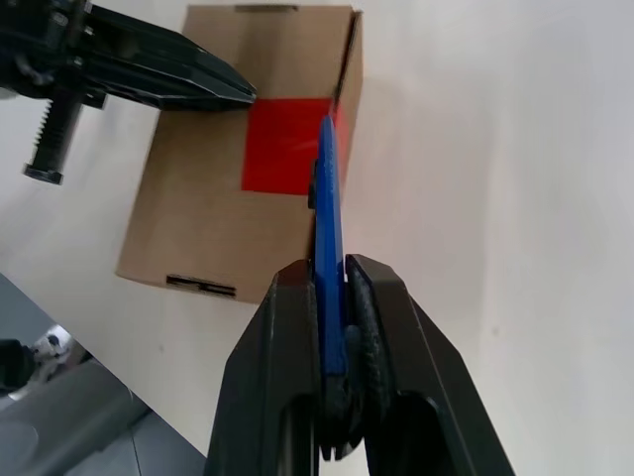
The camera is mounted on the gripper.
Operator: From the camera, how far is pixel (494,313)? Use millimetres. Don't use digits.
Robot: One hundred ninety-nine millimetres
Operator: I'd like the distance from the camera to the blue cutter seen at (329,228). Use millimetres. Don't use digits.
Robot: Ninety-one millimetres
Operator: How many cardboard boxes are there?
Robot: One
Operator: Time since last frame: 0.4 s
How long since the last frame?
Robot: 0.4 s
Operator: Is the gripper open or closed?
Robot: Closed on a blue object
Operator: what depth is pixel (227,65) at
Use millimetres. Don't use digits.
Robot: One hundred seventy-one millimetres
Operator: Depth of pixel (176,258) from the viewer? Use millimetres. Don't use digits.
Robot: One hundred seventy-four millimetres
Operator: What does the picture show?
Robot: A black gripper holds a thin blue object beside a cardboard box sealed with red tape on a white table, while another black gripper reaches in from the upper left.
